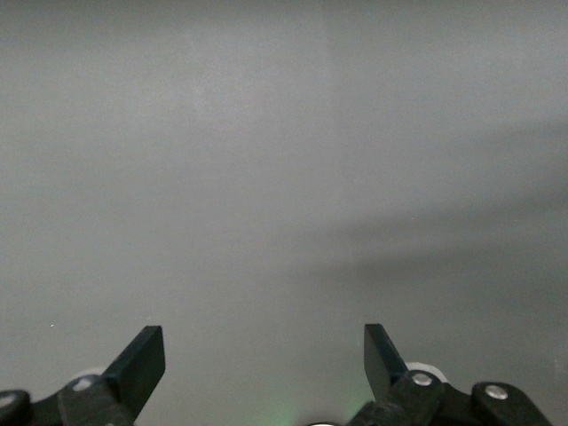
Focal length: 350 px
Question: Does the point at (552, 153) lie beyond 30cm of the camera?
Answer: yes

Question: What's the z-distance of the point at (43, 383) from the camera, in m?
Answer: That's 0.663m.

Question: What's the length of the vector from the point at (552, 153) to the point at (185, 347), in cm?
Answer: Roughly 71.4cm.

